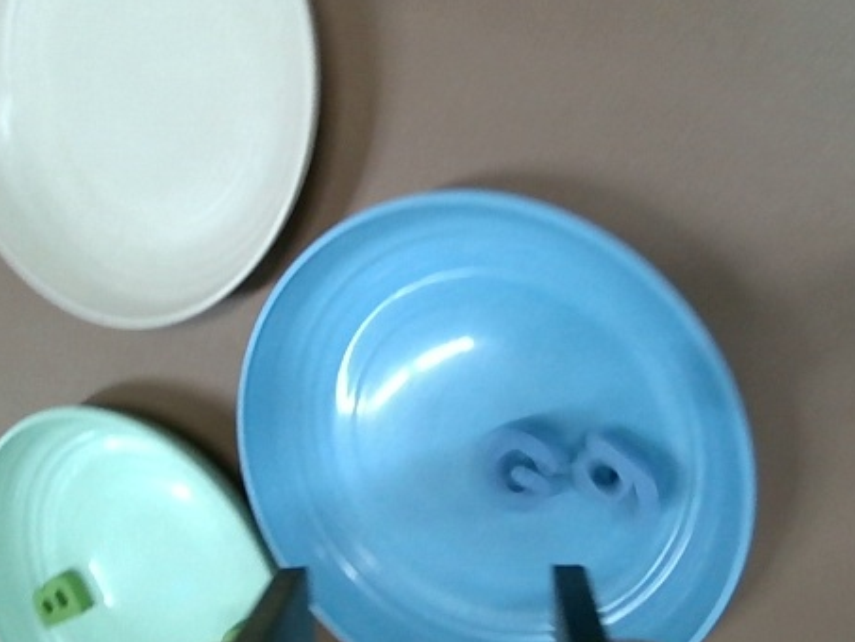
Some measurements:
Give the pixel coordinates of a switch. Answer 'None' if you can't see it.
None
